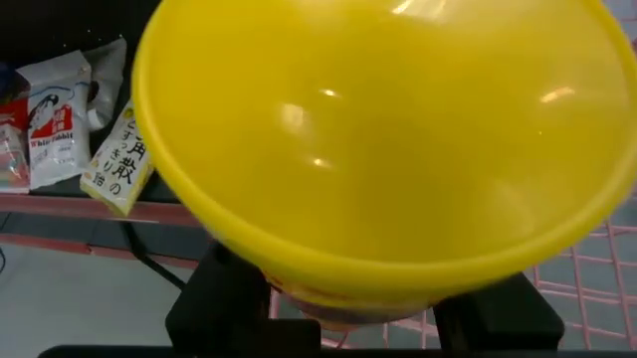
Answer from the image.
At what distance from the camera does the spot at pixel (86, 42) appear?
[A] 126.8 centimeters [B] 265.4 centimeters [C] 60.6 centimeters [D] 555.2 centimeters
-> [C] 60.6 centimeters
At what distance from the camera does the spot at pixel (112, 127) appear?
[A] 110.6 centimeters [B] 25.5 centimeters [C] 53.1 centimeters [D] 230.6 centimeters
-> [C] 53.1 centimeters
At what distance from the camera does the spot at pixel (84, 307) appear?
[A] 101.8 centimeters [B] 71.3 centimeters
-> [A] 101.8 centimeters
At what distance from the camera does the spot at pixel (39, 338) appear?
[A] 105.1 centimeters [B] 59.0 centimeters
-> [A] 105.1 centimeters
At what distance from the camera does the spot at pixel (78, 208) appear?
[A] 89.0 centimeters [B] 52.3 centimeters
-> [B] 52.3 centimeters
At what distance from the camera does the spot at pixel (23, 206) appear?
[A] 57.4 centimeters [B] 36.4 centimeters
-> [A] 57.4 centimeters
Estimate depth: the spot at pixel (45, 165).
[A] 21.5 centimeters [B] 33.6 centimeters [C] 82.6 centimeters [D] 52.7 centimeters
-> [D] 52.7 centimeters
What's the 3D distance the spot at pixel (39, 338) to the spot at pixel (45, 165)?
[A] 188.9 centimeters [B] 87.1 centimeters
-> [B] 87.1 centimeters
